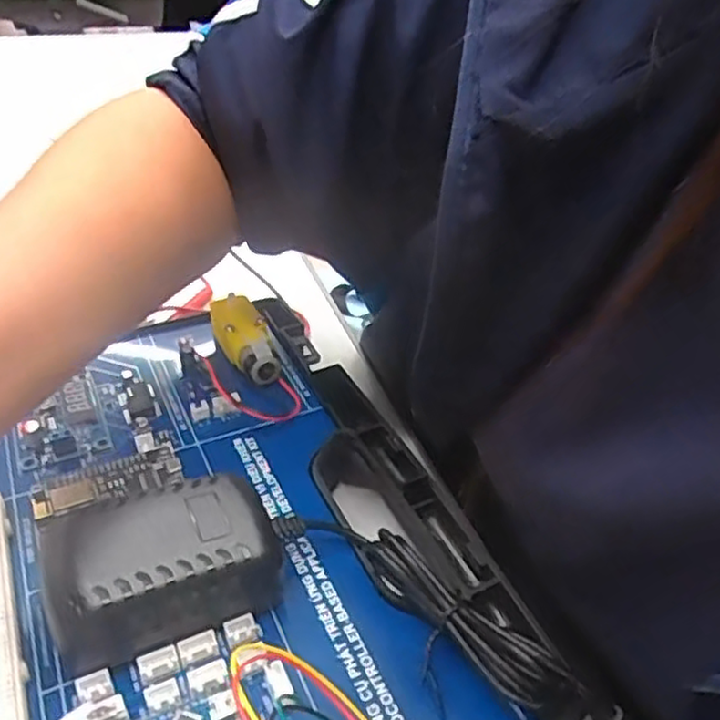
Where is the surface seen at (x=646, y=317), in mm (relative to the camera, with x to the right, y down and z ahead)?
(90, -13, 219)

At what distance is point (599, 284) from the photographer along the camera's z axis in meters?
0.227

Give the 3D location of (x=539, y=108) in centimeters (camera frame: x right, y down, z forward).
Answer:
(5.3, -7.4, 20.6)

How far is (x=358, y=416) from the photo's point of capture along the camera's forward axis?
1.162 ft

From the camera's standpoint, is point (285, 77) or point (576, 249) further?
point (285, 77)

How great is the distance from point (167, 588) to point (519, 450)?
14.0 cm

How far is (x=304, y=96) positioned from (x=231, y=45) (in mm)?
45

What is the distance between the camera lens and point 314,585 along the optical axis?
27.0 centimetres

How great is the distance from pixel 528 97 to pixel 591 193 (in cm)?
3.5

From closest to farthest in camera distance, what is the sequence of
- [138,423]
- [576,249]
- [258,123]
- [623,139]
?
1. [623,139]
2. [576,249]
3. [258,123]
4. [138,423]

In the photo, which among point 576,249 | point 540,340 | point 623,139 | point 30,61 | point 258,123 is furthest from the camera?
point 30,61

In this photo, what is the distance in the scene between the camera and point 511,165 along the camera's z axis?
0.215 metres

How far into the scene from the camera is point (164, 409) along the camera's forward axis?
0.347m

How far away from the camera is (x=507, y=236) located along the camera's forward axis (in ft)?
0.746

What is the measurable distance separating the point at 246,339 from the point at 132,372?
0.204ft

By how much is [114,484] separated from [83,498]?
0.044 feet

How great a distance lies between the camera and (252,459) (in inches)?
12.60

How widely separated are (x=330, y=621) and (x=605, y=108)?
0.196 m

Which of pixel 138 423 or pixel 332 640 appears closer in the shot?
pixel 332 640

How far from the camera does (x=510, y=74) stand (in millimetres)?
207

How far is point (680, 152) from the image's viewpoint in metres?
0.197

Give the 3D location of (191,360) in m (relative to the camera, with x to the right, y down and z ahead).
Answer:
(-0.089, 0.000, 0.368)

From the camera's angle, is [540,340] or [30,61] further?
[30,61]
